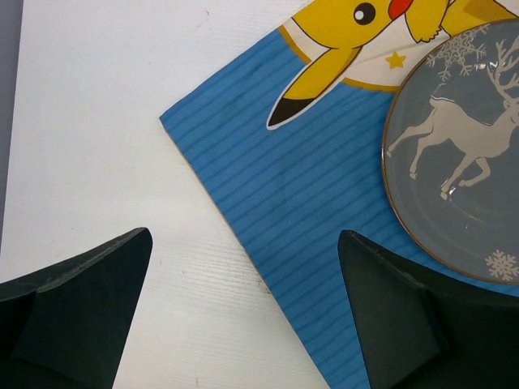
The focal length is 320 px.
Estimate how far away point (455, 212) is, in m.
0.27
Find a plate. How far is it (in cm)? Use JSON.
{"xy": [451, 142], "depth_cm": 26.7}
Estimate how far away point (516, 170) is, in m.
0.26
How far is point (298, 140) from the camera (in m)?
0.29
